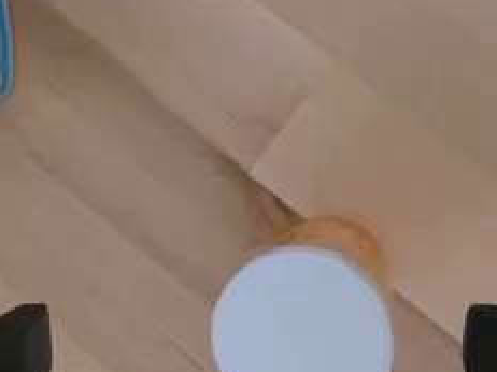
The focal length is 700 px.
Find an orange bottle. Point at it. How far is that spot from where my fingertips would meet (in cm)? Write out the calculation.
Where the fingertips would meet: at (266, 329), depth ≈ 10.9 cm
Orange bottle: at (306, 332), depth ≈ 16.9 cm
Ahead = object depth - fingertip depth = 16.9 - 10.9 = 6.0 cm
Right of the fingertips ≈ 1.5 cm
Down from the fingertips ≈ 1.1 cm
Total distance = √(ahead² + right² + down²) = √(6.0² + 1.5² + 1.1²) = 6.3 cm
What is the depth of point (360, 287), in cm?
16.4
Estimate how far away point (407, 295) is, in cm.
22.6
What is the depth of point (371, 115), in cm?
21.9
